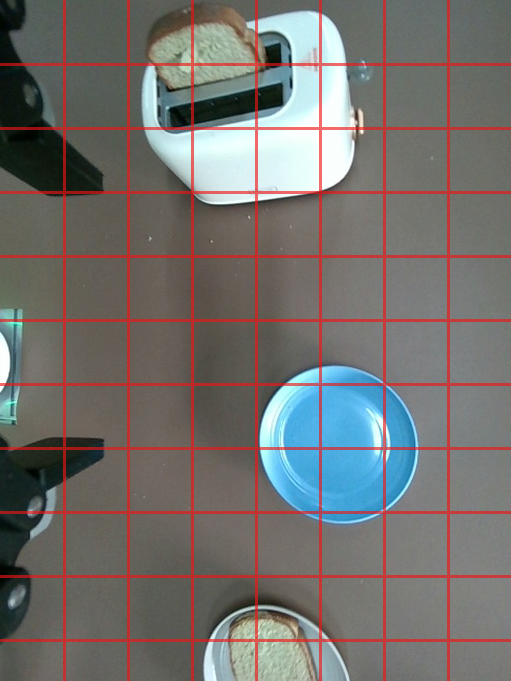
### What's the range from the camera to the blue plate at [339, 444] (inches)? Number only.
21.2

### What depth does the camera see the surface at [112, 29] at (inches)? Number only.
25.8

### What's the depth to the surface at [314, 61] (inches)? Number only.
15.7

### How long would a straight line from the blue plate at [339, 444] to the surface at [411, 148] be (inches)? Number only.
15.6

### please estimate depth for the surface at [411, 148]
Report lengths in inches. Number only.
20.8

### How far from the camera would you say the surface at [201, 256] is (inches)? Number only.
23.8

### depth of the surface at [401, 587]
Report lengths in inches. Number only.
20.4

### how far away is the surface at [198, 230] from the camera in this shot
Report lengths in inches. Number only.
23.9

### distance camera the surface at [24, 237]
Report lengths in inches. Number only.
27.4

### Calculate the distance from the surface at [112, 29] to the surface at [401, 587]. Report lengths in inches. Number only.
36.3

